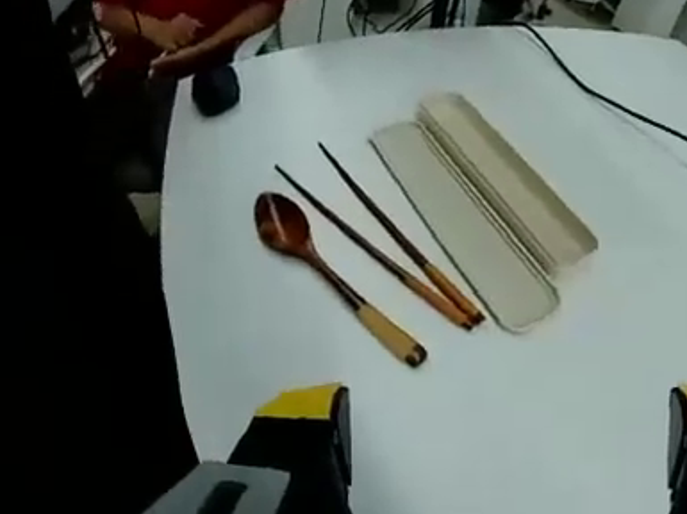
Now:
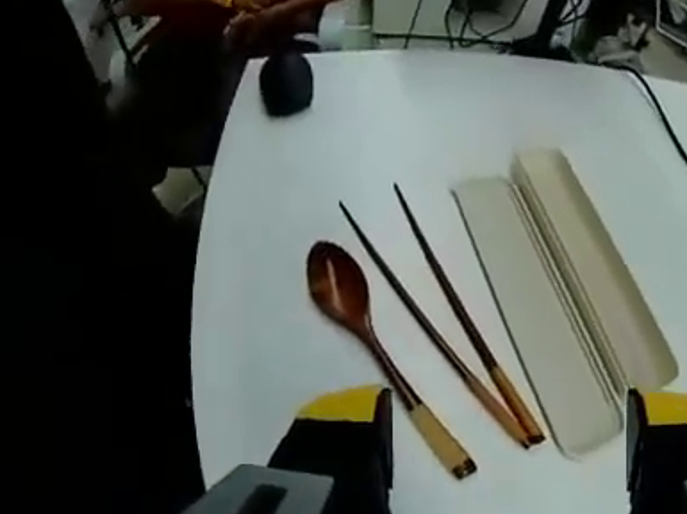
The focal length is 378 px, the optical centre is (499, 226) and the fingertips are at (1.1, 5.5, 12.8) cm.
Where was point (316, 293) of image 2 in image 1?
[264, 233]
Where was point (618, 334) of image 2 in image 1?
[537, 224]
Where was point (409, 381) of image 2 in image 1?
[353, 286]
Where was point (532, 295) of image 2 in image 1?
[451, 205]
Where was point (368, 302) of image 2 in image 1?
[309, 230]
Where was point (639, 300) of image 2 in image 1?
[548, 193]
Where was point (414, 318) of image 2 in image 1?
[349, 237]
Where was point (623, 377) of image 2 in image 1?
[549, 257]
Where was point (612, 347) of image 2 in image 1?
[534, 235]
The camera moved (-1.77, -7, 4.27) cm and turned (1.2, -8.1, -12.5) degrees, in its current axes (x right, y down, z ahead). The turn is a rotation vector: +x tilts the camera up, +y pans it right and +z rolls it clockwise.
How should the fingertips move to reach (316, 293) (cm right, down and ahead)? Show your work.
Same point in image 1: (264, 233)
Lens distortion: too large to triangulate
Estimated depth ≈ 23.3 cm
Right of the camera ≈ -12.4 cm
Down from the camera ≈ 4.6 cm
Offset = (right, down, depth) - fingertips = (-12.4, 4.6, 23.3) - (1.1, 5.5, 12.8) = (-13.5, -0.9, 10.5) cm
Between the fingers? no
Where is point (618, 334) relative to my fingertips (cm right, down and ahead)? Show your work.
Same point in image 1: (537, 224)
Lens distortion: too large to triangulate
Estimated depth ≈ 27.2 cm
Right of the camera ≈ 9.1 cm
Down from the camera ≈ 8.3 cm
Offset = (right, down, depth) - fingertips = (9.1, 8.3, 27.2) - (1.1, 5.5, 12.8) = (8.0, 2.8, 14.4) cm
Between the fingers? no
